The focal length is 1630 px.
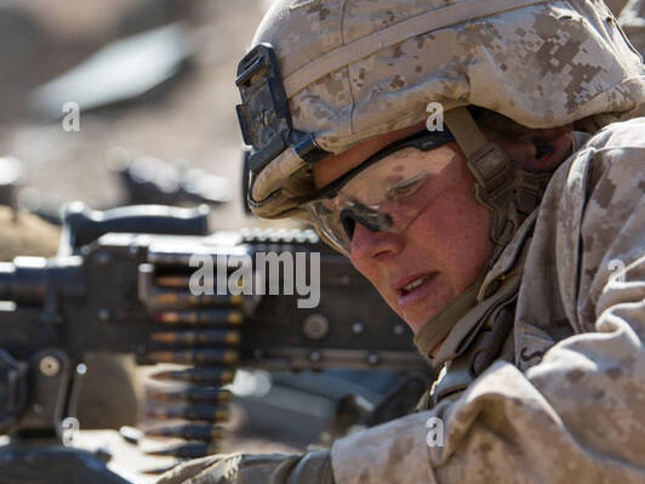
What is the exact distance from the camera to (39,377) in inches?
278

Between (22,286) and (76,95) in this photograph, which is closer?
(22,286)

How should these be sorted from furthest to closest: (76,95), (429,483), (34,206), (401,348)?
1. (76,95)
2. (34,206)
3. (401,348)
4. (429,483)

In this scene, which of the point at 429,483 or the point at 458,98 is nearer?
the point at 429,483

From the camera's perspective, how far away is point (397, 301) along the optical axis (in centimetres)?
353

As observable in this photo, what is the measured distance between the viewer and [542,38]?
3403 millimetres

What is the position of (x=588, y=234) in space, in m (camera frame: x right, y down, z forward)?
(0.46, -0.01, 2.86)

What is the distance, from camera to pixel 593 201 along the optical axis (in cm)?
286

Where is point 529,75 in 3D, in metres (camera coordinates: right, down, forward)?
(0.42, -0.34, 3.37)

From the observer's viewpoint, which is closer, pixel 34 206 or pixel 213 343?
pixel 213 343

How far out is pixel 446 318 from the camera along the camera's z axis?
136 inches

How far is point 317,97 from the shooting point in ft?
11.2

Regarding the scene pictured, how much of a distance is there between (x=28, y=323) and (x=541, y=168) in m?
4.12

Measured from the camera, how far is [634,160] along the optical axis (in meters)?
2.82

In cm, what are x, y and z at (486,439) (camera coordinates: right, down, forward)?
(26, 31, 256)

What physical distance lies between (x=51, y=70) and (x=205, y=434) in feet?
74.1

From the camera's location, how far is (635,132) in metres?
2.91

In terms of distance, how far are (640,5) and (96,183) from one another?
1591cm

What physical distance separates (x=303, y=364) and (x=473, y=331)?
389 centimetres

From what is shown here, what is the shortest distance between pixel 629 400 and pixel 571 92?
1082 millimetres

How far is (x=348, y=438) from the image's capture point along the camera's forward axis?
9.14ft

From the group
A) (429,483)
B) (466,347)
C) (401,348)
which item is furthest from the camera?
(401,348)

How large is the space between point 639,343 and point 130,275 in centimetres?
475
